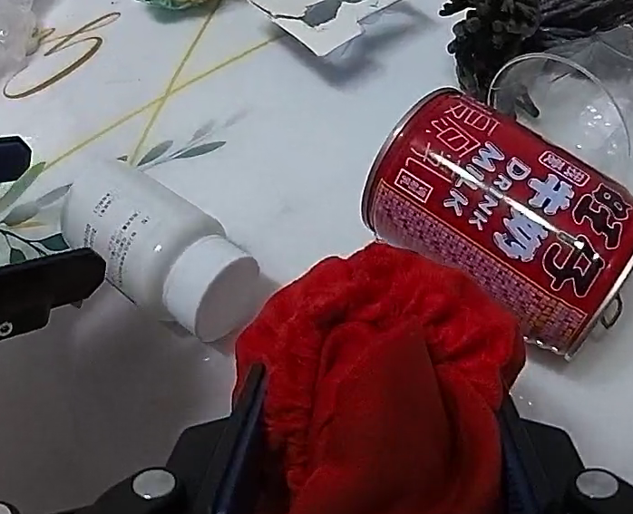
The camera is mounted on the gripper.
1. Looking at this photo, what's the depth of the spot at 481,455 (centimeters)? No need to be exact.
9
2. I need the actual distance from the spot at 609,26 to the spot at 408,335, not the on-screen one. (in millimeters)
242
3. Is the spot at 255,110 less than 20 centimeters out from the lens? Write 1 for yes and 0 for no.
0
